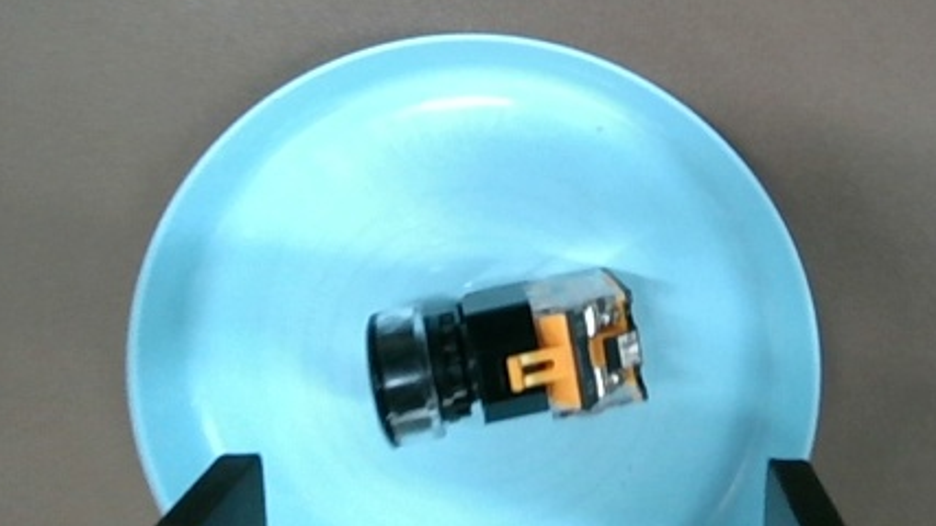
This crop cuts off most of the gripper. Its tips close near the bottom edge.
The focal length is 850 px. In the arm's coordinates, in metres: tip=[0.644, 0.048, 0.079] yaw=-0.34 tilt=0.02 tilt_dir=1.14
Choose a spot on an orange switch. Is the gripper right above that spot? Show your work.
Orange switch: pixel (518, 364)
Spot straight below the gripper: (526, 424)
Offset right in the picture ≈ -0.002 m
Offset up in the picture ≈ 0.016 m
Picture right, in the arm's axes = (cos(yaw), sin(yaw)) = (cos(-0.34), sin(-0.34)) = (0.943, -0.333)
Picture up, in the arm's axes = (-sin(yaw), cos(yaw)) = (0.333, 0.943)
Move = offset right × picture right + offset up × picture up = -0.002 × (0.943, -0.333) + 0.016 × (0.333, 0.943) = (0.003, 0.016) m
Goal = tip + move = (0.644, 0.048) + (0.003, 0.016) = (0.647, 0.064) m
Distance to move = √(0.003² + 0.016²) = 0.016 m
Lined up (within 0.02 m)? 0.016 < 0.02, so yes
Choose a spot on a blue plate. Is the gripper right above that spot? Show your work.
Blue plate: pixel (297, 200)
Spot straight below the gripper: (526, 424)
Offset right in the picture ≈ -0.062 m
Offset up in the picture ≈ 0.055 m
Picture right, in the arm's axes = (cos(yaw), sin(yaw)) = (cos(-0.34), sin(-0.34)) = (0.943, -0.333)
Picture up, in the arm's axes = (-sin(yaw), cos(yaw)) = (0.333, 0.943)
Move = offset right × picture right + offset up × picture up = -0.062 × (0.943, -0.333) + 0.055 × (0.333, 0.943) = (-0.040, 0.073) m
Goal = tip + move = (0.644, 0.048) + (-0.040, 0.073) = (0.604, 0.121) m
Distance to move = √((-0.040)² + 0.073²) = 0.083 m
Lined up (within 0.02 m)? 0.083 ≥ 0.02, so no
